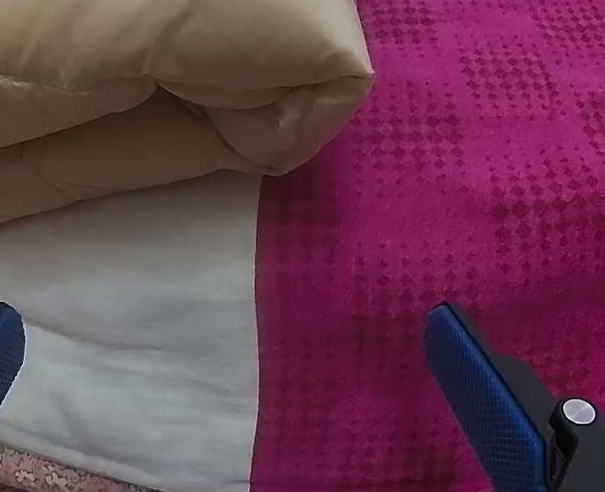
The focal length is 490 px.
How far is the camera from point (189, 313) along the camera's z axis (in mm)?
145

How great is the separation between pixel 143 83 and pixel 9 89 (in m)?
0.034

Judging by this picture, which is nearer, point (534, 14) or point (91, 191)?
point (91, 191)

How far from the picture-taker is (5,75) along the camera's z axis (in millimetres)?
92

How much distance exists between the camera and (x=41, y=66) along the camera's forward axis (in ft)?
0.294

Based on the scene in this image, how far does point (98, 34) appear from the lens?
86mm

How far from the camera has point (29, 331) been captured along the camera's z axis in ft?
0.519

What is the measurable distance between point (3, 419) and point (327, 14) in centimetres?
18.2

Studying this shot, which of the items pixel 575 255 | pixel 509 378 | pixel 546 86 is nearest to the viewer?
pixel 509 378

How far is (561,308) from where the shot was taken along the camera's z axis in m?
0.136

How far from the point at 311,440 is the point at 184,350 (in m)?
0.049

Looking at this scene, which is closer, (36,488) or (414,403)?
(414,403)

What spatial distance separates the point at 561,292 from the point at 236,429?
0.108 meters

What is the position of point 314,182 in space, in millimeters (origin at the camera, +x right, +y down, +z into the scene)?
(4, -19, 147)

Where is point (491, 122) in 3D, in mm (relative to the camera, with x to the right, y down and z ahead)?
(66, -40, 155)

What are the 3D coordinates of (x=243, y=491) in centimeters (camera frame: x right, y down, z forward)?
(-1.6, 8.2, 14.8)

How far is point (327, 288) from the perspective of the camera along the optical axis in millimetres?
142

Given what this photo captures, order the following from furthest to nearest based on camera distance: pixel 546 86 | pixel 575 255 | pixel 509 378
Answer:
1. pixel 546 86
2. pixel 575 255
3. pixel 509 378

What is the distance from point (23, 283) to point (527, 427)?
0.164 metres

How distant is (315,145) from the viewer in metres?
0.121

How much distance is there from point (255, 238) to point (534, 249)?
0.085 meters

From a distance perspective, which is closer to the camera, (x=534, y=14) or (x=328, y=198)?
(x=328, y=198)

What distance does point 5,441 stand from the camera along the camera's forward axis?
0.528ft
